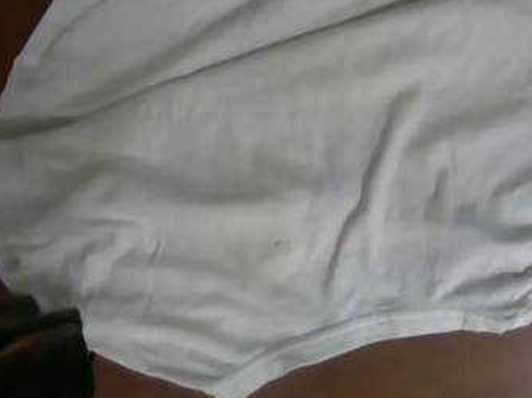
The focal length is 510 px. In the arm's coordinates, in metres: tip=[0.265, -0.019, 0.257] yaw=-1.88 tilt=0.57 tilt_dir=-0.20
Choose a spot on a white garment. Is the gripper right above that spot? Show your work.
White garment: pixel (392, 95)
Where the gripper would land: (354, 270)
Offset right in the picture ≈ 0.026 m
Offset up in the picture ≈ 0.125 m
Picture right, in the arm's axes = (cos(yaw), sin(yaw)) = (cos(-1.88), sin(-1.88)) = (-0.304, -0.953)
Picture up, in the arm's axes = (-sin(yaw), cos(yaw)) = (0.953, -0.304)
Move = offset right · picture right + offset up · picture up = 0.026 · (-0.304, -0.953) + 0.125 · (0.953, -0.304) = (0.111, -0.063) m
New position = tip + move = (0.265, -0.019) + (0.111, -0.063) = (0.376, -0.082) m
Distance to move = √(0.111² + (-0.063)²) = 0.128 m
Lined up (within 0.02 m)? 0.128 ≥ 0.02, so no
